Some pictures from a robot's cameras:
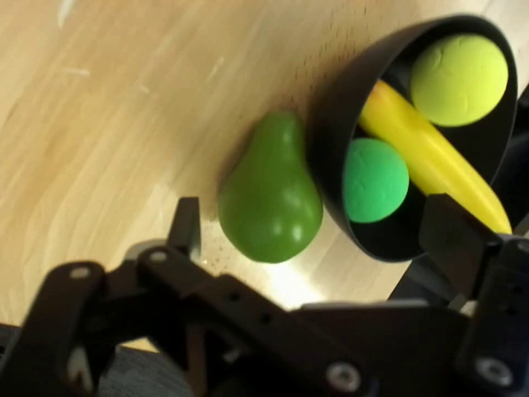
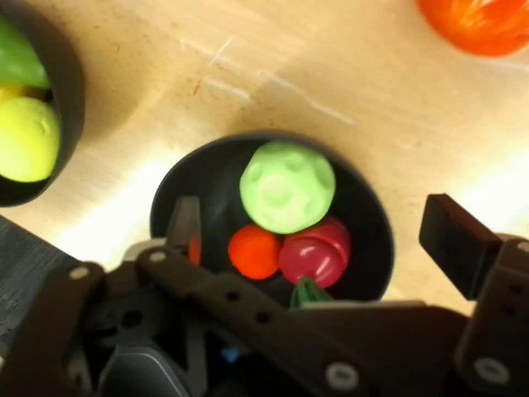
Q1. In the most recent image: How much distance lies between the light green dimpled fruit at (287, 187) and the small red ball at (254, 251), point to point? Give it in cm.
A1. Somewhere around 7.5cm.

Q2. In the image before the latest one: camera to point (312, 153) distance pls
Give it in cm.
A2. The depth is 27.2cm.

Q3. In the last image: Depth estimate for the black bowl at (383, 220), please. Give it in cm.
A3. I'd say 25.6cm.

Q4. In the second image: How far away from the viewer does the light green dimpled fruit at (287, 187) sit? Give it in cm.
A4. That's 25.4cm.

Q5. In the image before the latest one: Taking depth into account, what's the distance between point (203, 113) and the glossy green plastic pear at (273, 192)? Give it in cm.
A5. Somewhere around 6.5cm.

